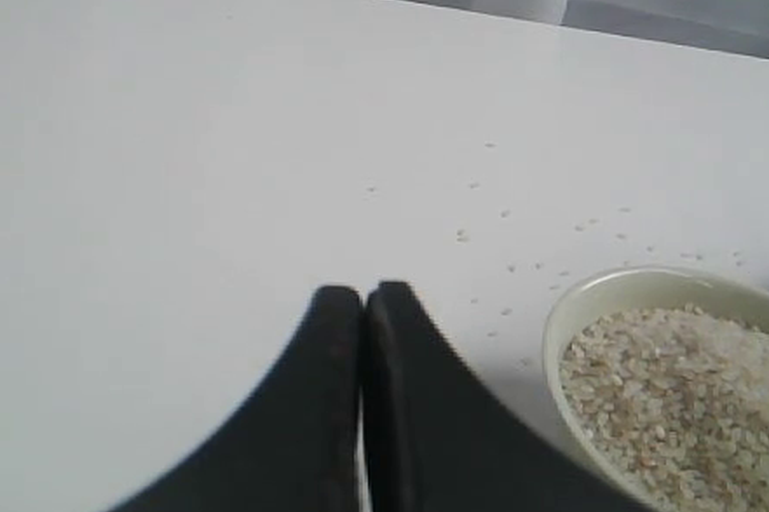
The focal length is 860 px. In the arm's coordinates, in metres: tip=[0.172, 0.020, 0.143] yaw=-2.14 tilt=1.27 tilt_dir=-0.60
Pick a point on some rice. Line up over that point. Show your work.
Rice: pixel (710, 415)
Going straight down, the gripper lands: below the image
Offset right in the image ~ 0.139 m
Offset up in the image ~ 0.107 m
Image right, in the arm's axes = (cos(yaw), sin(yaw)) = (cos(-2.14), sin(-2.14)) = (-0.539, -0.842)
Image up, in the arm's axes = (-sin(yaw), cos(yaw)) = (0.842, -0.539)
Move = offset right * image right + offset up * image up = 0.139 * (-0.539, -0.842) + 0.107 * (0.842, -0.539) = (0.015, -0.175) m
Target = tip + move = (0.172, 0.020) + (0.015, -0.175) = (0.187, -0.155) m
Distance to move = sqrt(0.015**2 + (-0.175)**2) = 0.176 m
Lined up to begin with (within 0.02 m)? 0.176 >= 0.02, so no
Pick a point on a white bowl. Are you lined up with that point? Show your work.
White bowl: pixel (612, 293)
Going straight down, the gripper lands: below the image
Offset right in the image ~ 0.116 m
Offset up in the image ~ 0.158 m
Image right, in the arm's axes = (cos(yaw), sin(yaw)) = (cos(-2.14), sin(-2.14)) = (-0.539, -0.842)
Image up, in the arm's axes = (-sin(yaw), cos(yaw)) = (0.842, -0.539)
Move = offset right * image right + offset up * image up = 0.116 * (-0.539, -0.842) + 0.158 * (0.842, -0.539) = (0.071, -0.183) m
Target = tip + move = (0.172, 0.020) + (0.071, -0.183) = (0.243, -0.163) m
Distance to move = sqrt(0.071**2 + (-0.183)**2) = 0.196 m
Lined up (within 0.02 m)? 0.196 >= 0.02, so no
